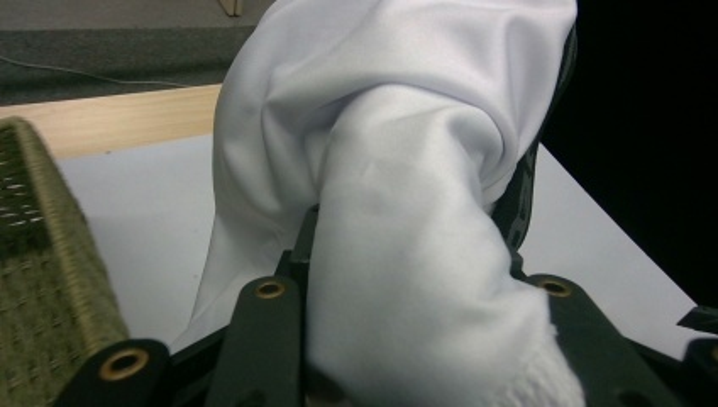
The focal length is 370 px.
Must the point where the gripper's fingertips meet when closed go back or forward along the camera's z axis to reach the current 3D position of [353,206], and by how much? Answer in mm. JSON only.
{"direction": "back", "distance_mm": 35}

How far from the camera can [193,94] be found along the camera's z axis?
0.461 meters

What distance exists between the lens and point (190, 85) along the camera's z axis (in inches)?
54.39

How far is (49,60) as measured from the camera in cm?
122.9

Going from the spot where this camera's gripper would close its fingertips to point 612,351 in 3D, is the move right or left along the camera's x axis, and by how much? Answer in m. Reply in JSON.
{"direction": "right", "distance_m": 0.031}

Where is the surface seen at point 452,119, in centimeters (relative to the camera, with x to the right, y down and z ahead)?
(2.2, -2.0, 8.6)

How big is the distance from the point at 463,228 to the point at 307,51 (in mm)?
73

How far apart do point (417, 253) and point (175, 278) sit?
0.300 m

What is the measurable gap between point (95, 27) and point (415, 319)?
178.4cm

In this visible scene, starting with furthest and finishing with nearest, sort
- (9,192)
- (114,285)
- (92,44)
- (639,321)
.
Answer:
(92,44)
(639,321)
(114,285)
(9,192)

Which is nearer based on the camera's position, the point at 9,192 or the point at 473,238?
the point at 473,238

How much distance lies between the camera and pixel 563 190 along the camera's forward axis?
0.561 m

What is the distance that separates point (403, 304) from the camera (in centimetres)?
6.5

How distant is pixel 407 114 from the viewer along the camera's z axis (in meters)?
0.088

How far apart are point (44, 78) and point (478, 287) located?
5.200 feet

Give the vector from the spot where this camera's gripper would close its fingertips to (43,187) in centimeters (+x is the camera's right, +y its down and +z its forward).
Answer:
(-19.4, -1.7, 10.0)

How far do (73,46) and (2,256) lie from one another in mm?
1392

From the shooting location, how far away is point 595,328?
6.4cm

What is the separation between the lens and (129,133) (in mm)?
400

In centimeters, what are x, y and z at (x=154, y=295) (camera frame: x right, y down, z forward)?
(-16.7, 7.5, 29.9)

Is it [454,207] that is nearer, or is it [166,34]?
[454,207]

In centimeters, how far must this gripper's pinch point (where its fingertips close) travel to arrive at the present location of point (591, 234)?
52.2

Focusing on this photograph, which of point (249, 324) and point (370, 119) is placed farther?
point (370, 119)

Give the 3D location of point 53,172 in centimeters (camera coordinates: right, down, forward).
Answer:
(-19.9, -2.1, 23.7)

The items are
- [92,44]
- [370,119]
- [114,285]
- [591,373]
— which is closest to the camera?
[591,373]

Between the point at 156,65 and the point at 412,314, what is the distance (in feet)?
5.304

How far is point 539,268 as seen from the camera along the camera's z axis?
0.456m
